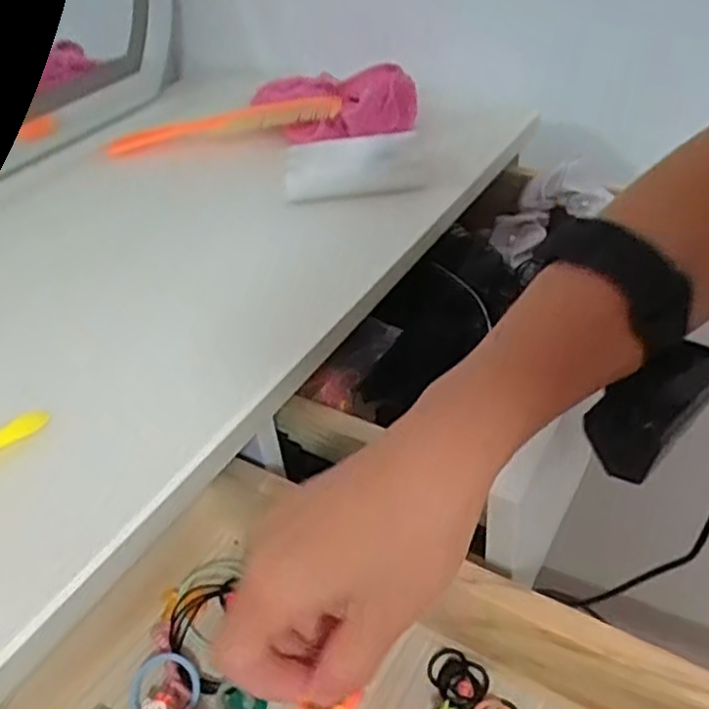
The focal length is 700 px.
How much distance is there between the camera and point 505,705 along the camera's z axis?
0.33 meters

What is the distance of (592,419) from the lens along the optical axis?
295mm

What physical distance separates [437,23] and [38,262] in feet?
1.35

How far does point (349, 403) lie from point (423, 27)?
0.34 m

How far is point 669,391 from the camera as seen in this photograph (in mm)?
281

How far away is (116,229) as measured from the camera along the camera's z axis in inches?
25.31

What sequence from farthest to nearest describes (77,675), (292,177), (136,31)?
1. (136,31)
2. (292,177)
3. (77,675)

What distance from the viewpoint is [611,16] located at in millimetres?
417

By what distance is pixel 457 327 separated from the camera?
0.45 metres

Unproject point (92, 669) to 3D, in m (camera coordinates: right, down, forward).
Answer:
(-0.144, 0.173, 0.384)

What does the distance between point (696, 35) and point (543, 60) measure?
129 mm

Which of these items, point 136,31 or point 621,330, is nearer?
point 621,330

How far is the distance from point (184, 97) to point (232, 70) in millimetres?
96

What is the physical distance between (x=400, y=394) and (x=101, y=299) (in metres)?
0.33

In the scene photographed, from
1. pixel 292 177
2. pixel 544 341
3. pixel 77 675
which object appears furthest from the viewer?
pixel 292 177

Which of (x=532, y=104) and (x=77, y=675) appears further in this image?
(x=532, y=104)

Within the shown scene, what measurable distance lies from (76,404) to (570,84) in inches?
20.53

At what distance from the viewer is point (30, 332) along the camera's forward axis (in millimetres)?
650

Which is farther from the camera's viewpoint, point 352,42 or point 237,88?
point 237,88

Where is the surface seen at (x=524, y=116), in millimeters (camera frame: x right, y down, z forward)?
(158, -221, 650)

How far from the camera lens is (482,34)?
0.54 meters

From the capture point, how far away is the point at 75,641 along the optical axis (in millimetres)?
388

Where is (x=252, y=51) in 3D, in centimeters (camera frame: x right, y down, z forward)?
(-11.4, -33.9, 78.3)
